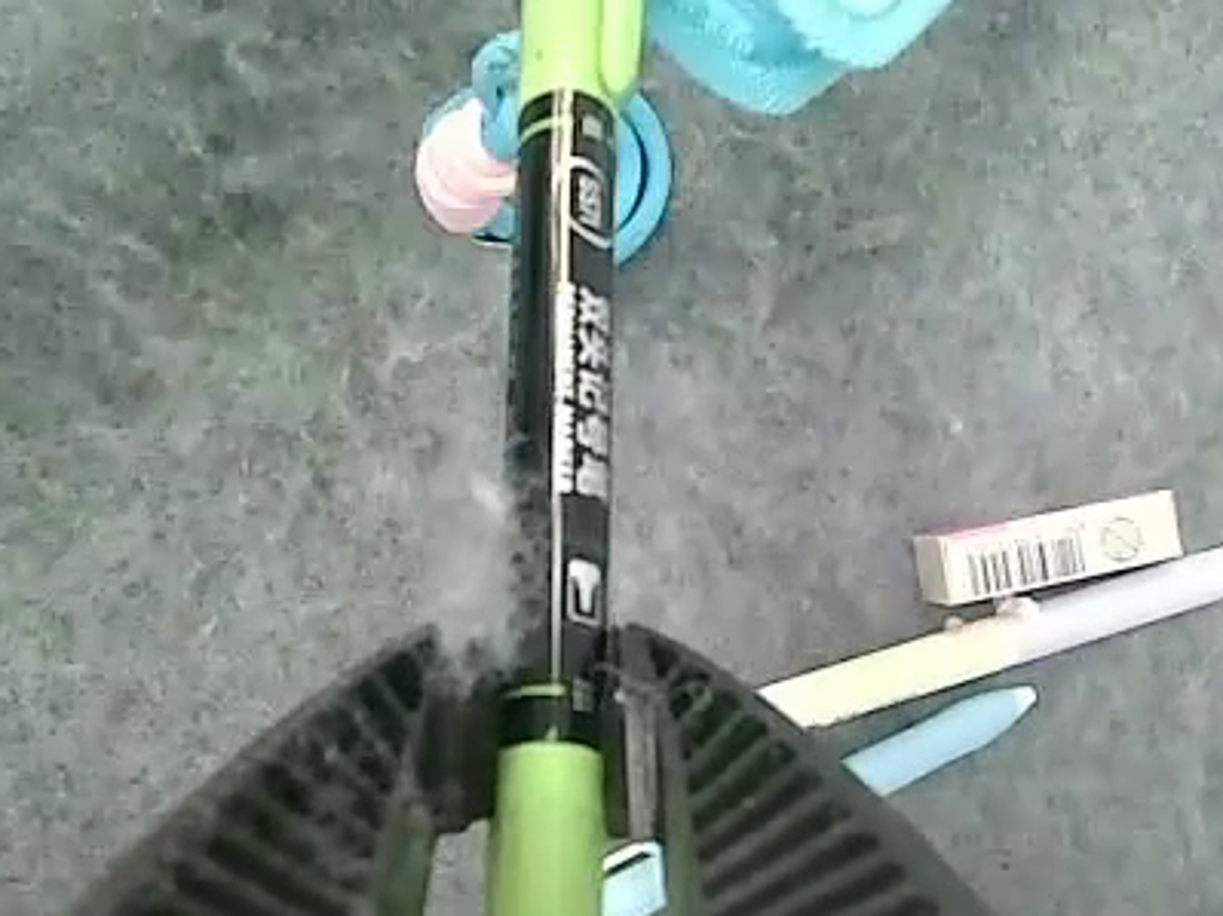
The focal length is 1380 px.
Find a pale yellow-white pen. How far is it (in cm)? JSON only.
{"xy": [1019, 635], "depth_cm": 31.6}
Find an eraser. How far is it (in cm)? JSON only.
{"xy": [1046, 549], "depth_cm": 31.2}
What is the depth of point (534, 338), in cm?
13.7
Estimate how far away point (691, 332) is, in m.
0.308
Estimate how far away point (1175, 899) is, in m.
0.327
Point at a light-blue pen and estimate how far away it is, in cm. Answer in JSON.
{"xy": [927, 745], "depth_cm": 31.0}
